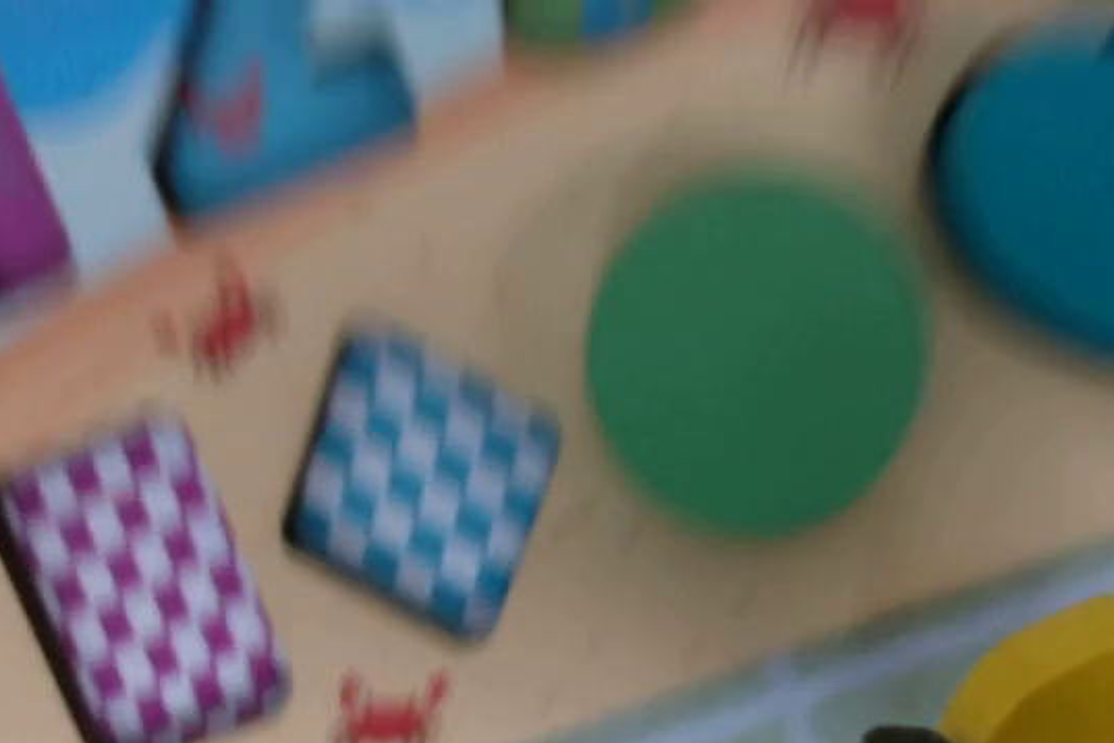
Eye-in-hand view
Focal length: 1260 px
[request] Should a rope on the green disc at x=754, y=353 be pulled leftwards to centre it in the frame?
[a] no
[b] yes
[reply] [b]
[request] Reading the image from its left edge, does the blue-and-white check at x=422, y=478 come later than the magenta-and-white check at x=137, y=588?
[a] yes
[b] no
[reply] [a]
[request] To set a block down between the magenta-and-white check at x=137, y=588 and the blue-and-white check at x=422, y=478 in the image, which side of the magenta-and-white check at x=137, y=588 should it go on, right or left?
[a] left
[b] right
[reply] [b]
